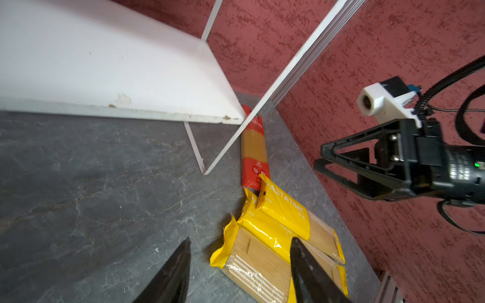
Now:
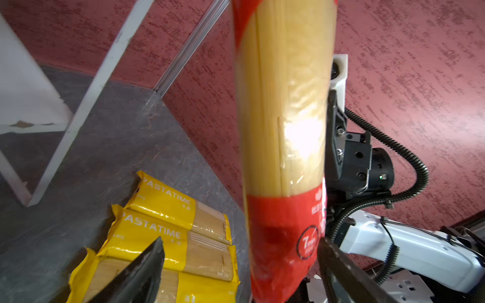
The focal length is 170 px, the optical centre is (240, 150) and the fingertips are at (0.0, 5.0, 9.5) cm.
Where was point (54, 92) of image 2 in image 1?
[236, 98]
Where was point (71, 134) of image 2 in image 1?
[242, 127]
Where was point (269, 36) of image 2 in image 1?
out of view
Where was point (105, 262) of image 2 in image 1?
[242, 229]
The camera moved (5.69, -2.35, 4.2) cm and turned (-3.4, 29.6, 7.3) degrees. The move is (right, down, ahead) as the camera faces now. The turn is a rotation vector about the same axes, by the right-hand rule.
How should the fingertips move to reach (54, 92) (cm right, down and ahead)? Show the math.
Same point in image 1: (236, 98)
Lens distortion: small
Corrected for the turn = (236, 98) rotated by (3.4, -29.6, -7.3) degrees = (128, 84)
Shift in x = 128 − 54 = 74 px
Pixels from centre = 128 − 240 = -112 px
Depth = (focal length × move right − pixels from centre × move ahead) / shift = (170 × 5.69 − (-112) × 4.2) / 74 = (967.3 − (-470.4)) / 74 = 1437.7 / 74 = 19.4 cm
Right of the camera ≈ -21.3 cm
Down from the camera ≈ -6.3 cm
Offset = (right, down, depth) − fingertips = (-21.3, -6.3, 19.4) − (0.0, 5.0, 9.5) = (-21.3, -11.3, 9.9) cm
Between the fingers? no
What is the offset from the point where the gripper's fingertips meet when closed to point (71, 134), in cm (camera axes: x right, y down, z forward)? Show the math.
Same point in image 1: (242, 127)
Lens distortion: small
Corrected for the turn = (242, 127) rotated by (3.4, -29.6, -7.3) degrees = (141, 118)
Shift in x = 141 − 71 = 70 px
Pixels from centre = 141 − 240 = -99 px
Depth = (focal length × move right − pixels from centre × move ahead) / shift = (170 × 5.69 − (-99) × 4.2) / 70 = (967.3 − (-415.8)) / 70 = 1383.1 / 70 = 19.8 cm
Right of the camera ≈ -19.7 cm
Down from the camera ≈ -1.7 cm
Offset = (right, down, depth) − fingertips = (-19.7, -1.7, 19.8) − (0.0, 5.0, 9.5) = (-19.7, -6.7, 10.3) cm
Between the fingers? no
